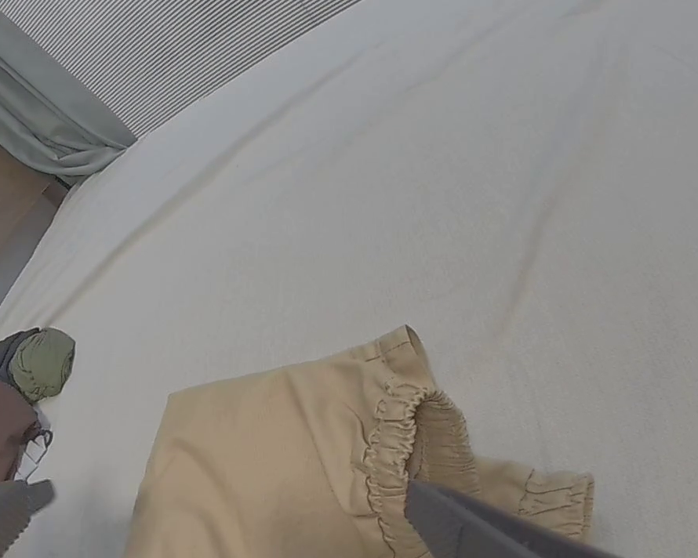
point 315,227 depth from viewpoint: 0.402 m
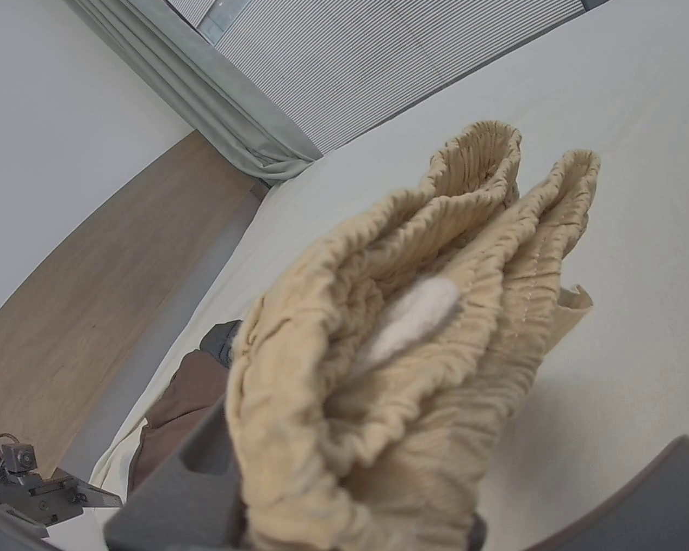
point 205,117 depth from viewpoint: 0.966 m
